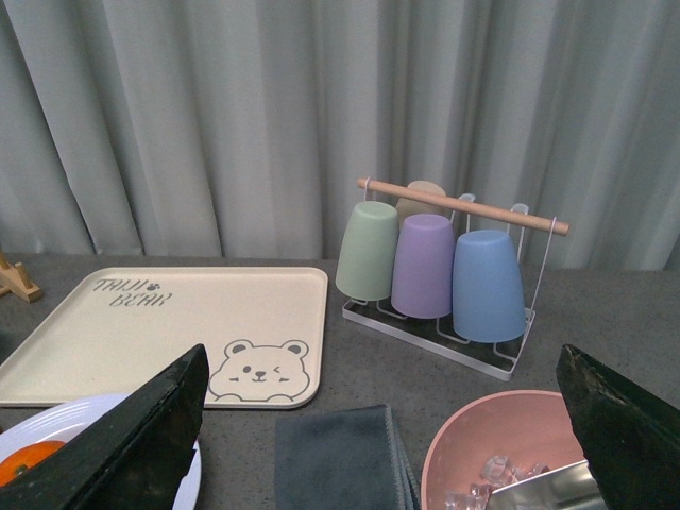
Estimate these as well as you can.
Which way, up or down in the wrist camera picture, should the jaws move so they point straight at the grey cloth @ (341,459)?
Down.

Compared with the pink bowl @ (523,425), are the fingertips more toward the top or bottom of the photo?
Top.

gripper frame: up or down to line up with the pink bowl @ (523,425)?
Down.

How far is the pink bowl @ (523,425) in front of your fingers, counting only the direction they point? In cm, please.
15.5 cm.

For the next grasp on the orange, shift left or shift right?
Left.

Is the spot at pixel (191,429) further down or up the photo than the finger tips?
Down.

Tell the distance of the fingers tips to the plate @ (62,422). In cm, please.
44.7 cm.

